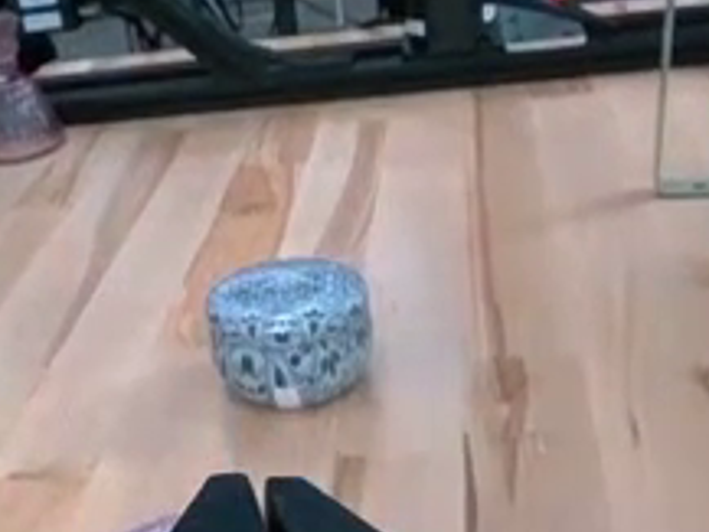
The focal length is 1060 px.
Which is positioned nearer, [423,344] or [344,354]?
[344,354]

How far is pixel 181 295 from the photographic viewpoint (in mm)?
495

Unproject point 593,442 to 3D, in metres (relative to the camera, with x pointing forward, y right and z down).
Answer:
(0.369, 0.078, 0.059)

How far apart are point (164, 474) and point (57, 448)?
0.163ft

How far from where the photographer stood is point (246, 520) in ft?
0.299

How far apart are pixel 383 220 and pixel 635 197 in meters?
0.120

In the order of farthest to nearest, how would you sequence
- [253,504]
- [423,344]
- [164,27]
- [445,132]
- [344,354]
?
[164,27] > [445,132] > [423,344] > [344,354] > [253,504]

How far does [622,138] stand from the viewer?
616mm

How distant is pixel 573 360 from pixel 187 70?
1.478 ft

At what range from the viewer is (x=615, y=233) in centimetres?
51.2

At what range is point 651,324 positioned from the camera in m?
0.434

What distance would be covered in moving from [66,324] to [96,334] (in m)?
0.019

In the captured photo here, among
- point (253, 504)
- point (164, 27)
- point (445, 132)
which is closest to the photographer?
point (253, 504)

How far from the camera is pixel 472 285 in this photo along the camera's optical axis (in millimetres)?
479

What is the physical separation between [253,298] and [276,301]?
0.011m

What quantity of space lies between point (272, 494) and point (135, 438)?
0.302 m

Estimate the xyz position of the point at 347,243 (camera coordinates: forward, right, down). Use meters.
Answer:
(0.530, -0.005, -0.011)

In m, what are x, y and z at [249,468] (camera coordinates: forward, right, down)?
(0.370, -0.037, 0.071)

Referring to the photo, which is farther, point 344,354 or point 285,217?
point 285,217

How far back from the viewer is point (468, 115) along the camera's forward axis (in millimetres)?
679

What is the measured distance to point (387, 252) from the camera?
0.514 metres

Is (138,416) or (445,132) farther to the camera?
(445,132)

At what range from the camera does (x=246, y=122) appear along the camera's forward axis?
2.351 ft
